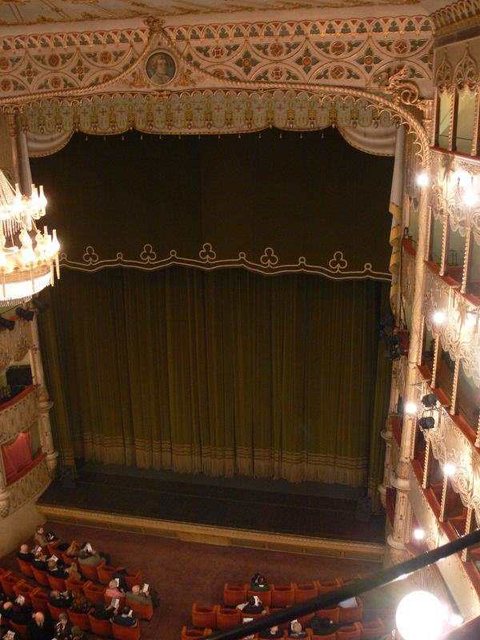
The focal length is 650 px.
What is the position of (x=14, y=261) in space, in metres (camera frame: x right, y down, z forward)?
(-2.09, -0.55, 6.03)

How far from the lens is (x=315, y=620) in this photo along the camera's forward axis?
9.00m

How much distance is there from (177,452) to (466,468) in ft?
22.5

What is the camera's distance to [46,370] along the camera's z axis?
40.2ft

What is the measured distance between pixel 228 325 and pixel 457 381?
5371mm

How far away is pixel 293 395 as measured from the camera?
459 inches

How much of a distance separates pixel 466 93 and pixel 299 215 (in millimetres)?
3644

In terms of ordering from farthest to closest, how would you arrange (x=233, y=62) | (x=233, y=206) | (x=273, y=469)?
(x=273, y=469) → (x=233, y=206) → (x=233, y=62)

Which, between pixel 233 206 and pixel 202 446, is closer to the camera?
pixel 233 206

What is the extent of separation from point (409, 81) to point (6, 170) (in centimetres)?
628

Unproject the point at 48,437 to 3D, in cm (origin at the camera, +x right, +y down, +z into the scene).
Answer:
(-355, 217, 1205)

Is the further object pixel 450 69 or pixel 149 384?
pixel 149 384

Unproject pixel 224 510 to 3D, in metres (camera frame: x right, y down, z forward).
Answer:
(-0.28, 3.36, 11.47)

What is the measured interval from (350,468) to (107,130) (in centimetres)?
710

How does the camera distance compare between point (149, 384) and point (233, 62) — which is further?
point (149, 384)

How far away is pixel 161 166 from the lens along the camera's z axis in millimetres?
10438

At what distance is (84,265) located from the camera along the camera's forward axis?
36.1 ft

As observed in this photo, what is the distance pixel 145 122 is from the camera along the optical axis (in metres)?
9.66

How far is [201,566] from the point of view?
10734 mm

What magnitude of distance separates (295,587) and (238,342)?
13.7 ft

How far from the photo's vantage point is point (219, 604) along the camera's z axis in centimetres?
995

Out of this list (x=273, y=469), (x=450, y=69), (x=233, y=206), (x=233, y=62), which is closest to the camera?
(x=450, y=69)

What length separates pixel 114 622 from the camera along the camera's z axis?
9133mm
